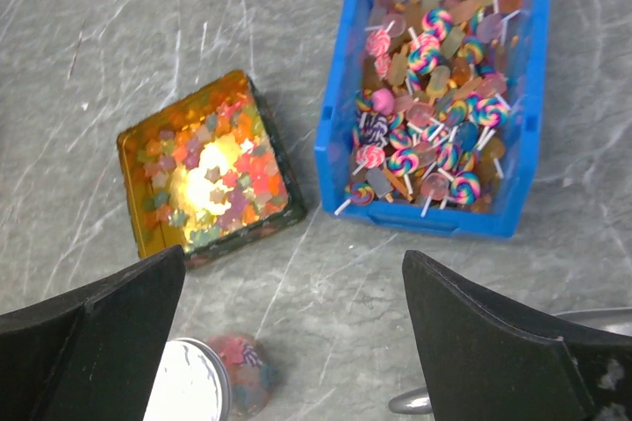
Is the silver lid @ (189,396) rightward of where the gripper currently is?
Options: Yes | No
No
